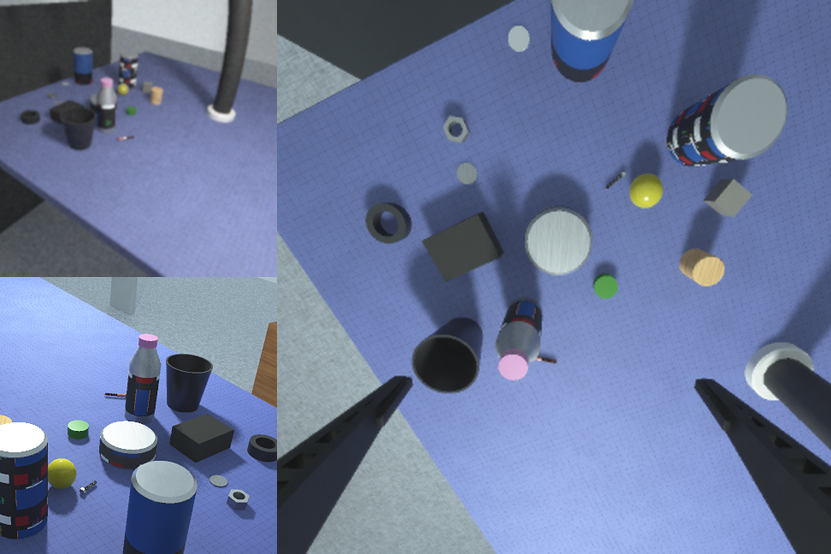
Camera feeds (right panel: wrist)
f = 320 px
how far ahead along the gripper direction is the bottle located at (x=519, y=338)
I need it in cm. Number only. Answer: 21.1
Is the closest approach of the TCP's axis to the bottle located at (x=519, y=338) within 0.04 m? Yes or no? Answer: no
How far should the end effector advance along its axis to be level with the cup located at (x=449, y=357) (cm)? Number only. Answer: 30.4
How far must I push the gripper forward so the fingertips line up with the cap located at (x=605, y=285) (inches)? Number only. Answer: 12.3
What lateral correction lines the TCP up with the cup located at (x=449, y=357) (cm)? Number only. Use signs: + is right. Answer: -15.0
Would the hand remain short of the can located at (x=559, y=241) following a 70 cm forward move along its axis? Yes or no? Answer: no
